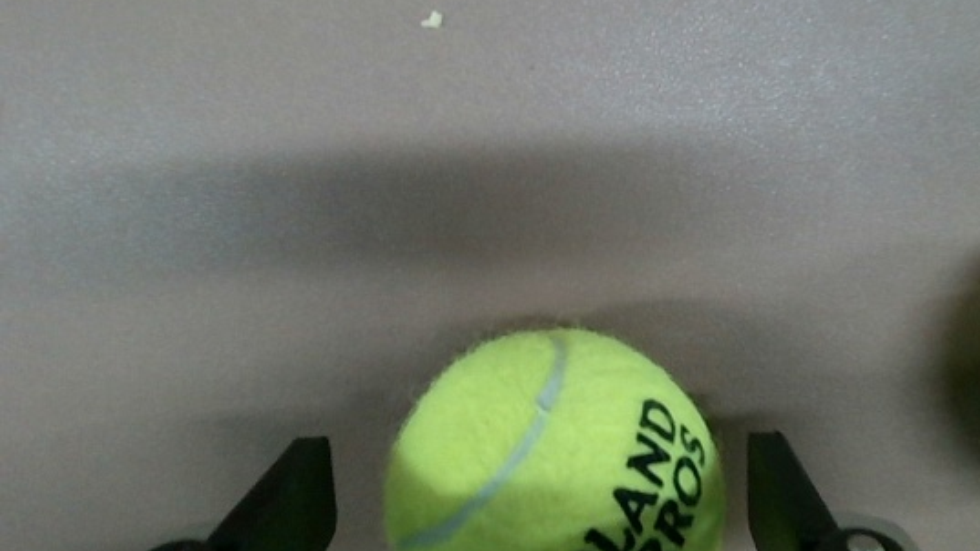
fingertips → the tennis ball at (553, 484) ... 49 millimetres.
